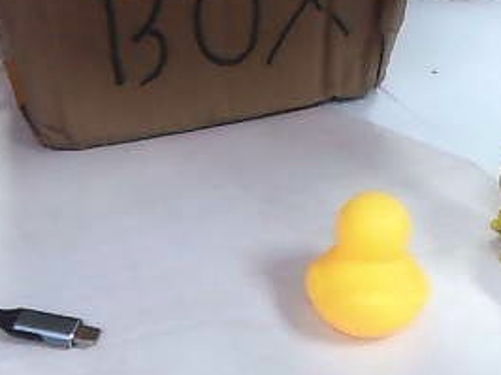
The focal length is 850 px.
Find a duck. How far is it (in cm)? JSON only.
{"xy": [366, 287], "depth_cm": 29.6}
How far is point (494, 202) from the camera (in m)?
0.393
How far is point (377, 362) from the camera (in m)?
0.301
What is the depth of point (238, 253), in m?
0.346
